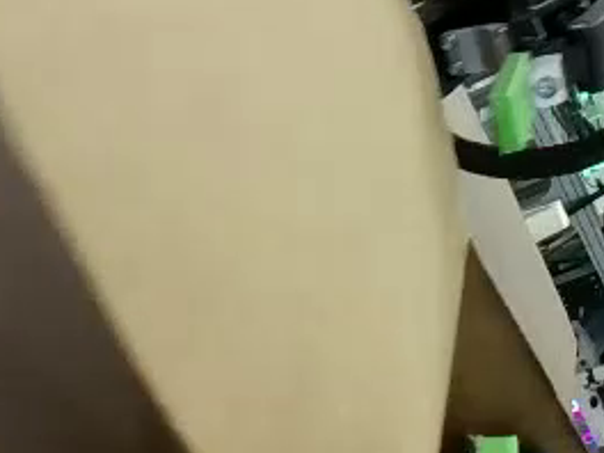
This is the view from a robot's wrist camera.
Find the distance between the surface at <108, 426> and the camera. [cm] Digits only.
23.7

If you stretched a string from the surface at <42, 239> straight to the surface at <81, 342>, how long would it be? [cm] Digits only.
3.3

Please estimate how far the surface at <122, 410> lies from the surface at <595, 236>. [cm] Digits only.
223.6

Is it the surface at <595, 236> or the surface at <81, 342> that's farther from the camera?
surface at <595, 236>

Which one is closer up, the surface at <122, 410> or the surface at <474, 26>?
surface at <122, 410>

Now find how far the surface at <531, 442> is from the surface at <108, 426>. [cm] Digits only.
20.9

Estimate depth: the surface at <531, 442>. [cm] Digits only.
36.2

